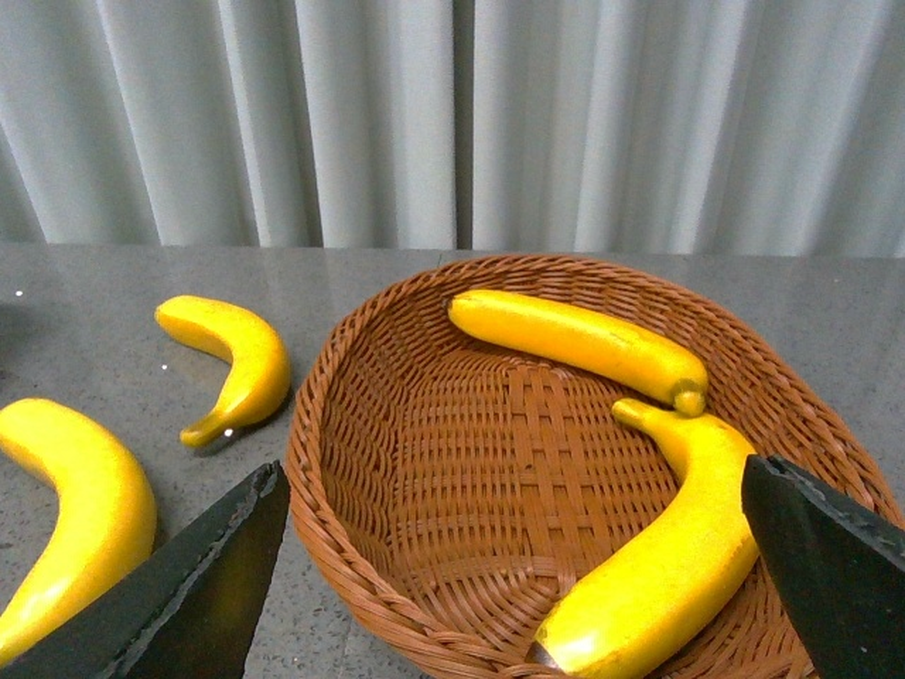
What left-right shift would put the TCP in line with the yellow banana at column 604, row 345?
1. 8.8 cm right
2. 8.8 cm left
-> 1
In the end effector frame, what up/down move lines me up with the rough woven wicker basket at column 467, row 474?
1. 14.4 cm up
2. 14.4 cm down
-> 2
Measured only along the gripper's pointing direction, how far away from the fingertips is the rough woven wicker basket?
1. 65.1 cm
2. 15.4 cm
3. 31.7 cm
-> 2
Give the along-axis distance from the fingertip plane to the yellow banana at column 604, row 345.
1. 44.6 cm
2. 23.7 cm
3. 83.8 cm
-> 2
